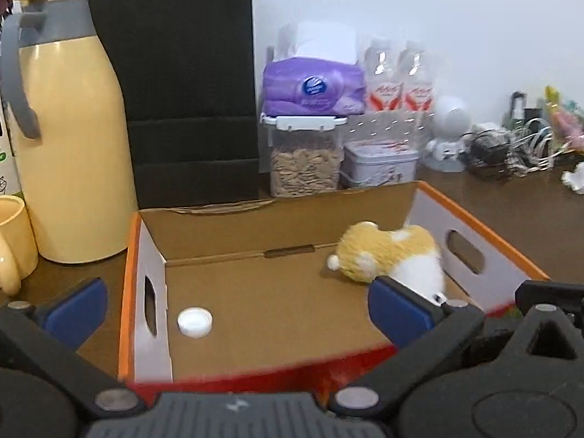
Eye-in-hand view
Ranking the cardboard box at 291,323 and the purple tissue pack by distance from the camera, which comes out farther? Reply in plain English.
Out of the cardboard box at 291,323 and the purple tissue pack, the one further from the camera is the purple tissue pack.
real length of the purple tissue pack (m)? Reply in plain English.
The true length of the purple tissue pack, not its pixel size, is 0.137 m.
